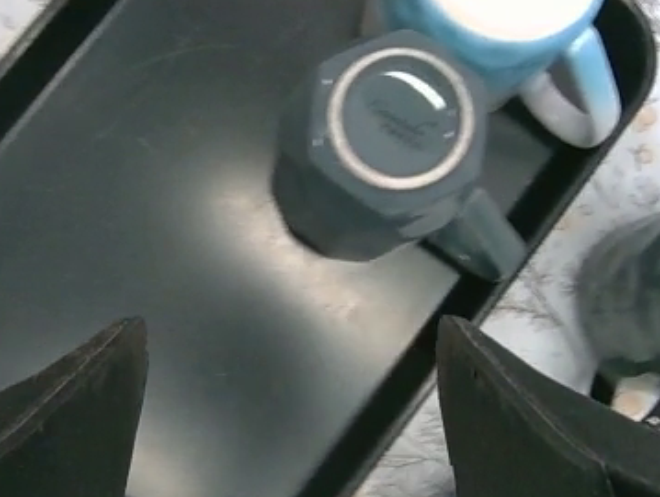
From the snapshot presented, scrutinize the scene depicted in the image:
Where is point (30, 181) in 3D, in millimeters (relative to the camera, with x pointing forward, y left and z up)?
(331, 140, 31)

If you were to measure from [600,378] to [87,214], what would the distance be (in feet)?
0.829

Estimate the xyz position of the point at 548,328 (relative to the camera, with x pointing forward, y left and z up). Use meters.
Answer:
(0.352, -0.105, -0.038)

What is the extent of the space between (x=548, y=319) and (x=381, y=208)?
0.499 feet

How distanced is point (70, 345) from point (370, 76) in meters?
0.191

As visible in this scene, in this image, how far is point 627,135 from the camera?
0.361 metres

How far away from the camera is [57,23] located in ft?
1.047

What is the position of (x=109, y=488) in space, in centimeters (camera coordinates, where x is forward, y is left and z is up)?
(11.8, 3.7, -4.0)

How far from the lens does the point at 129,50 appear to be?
340mm

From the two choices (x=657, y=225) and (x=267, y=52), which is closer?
(x=657, y=225)

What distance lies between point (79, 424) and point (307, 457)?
0.247 meters

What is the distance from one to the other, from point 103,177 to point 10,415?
0.259 m

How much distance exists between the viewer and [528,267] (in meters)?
0.353

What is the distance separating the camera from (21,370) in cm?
32.6

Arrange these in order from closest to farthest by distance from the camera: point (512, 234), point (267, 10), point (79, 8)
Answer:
point (512, 234) → point (79, 8) → point (267, 10)

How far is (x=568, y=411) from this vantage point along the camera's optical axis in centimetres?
9.5

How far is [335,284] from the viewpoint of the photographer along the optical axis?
342 millimetres

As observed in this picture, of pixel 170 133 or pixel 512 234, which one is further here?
pixel 170 133

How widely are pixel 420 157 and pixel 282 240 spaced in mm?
120

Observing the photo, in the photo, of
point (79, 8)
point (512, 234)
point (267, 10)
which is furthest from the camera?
point (267, 10)

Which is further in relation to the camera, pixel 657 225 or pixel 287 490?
pixel 287 490

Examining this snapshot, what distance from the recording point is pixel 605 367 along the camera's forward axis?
1.111ft

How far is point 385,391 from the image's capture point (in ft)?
1.109
